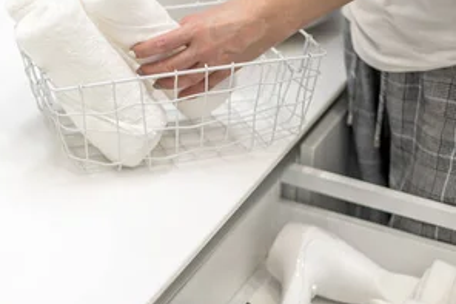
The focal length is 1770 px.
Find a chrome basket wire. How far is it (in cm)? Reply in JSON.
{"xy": [216, 131], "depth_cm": 192.6}
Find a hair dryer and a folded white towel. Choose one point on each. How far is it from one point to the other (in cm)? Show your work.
Hair dryer: at (327, 280), depth ≈ 186.2 cm
Folded white towel: at (88, 67), depth ≈ 178.8 cm
Difference across the image ≈ 33.1 cm
Depth difference = 186.2 − 178.8 = 7.4 cm
Straight-line distance = √(difference across the image² + depth difference²) = √(33.1² + 7.4²) = 33.9 cm
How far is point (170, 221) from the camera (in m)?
1.763
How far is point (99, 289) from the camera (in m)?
1.664
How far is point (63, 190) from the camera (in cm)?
179.9
